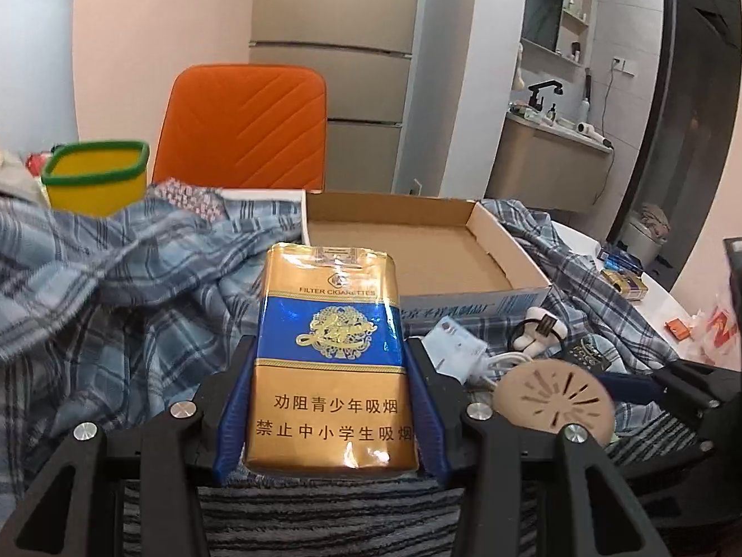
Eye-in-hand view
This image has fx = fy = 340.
> For the gold-and-blue cigarette pack at 330,394 to end up at the round beige case at 547,396, does it shift right or left?
right
> depth relative to the camera, the gold-and-blue cigarette pack at 330,394 vs the round beige case at 547,396: farther or closer?
closer
> Robot gripper fingers open to 2.3 centimetres: is the gold-and-blue cigarette pack at 330,394 narrow enough to fit between them? (yes/no)
no
